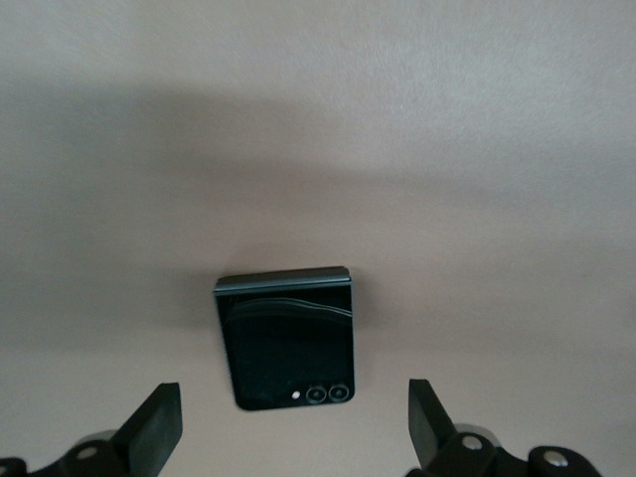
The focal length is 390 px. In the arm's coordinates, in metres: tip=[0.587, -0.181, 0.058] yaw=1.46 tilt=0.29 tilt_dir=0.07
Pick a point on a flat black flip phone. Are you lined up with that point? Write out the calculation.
Flat black flip phone: at (286, 338)
Going straight down, the gripper lands at: (297, 324)
Error right in the image ≈ -0.006 m
Error up in the image ≈ -0.009 m
Image right, in the arm's axes = (cos(yaw), sin(yaw)) = (cos(1.46), sin(1.46)) = (0.111, 0.994)
Image up, in the arm's axes = (-sin(yaw), cos(yaw)) = (-0.994, 0.111)
Move = error right × image right + error up × image up = -0.006 × (0.111, 0.994) + (-0.009) × (-0.994, 0.111) = (0.008, -0.007) m
Target = tip + move = (0.587, -0.181) + (0.008, -0.007) = (0.595, -0.188) m
Length of the move = √(0.008² + (-0.007)²) = 0.011 m
Lined up (within 0.02 m)? 0.011 < 0.02, so yes
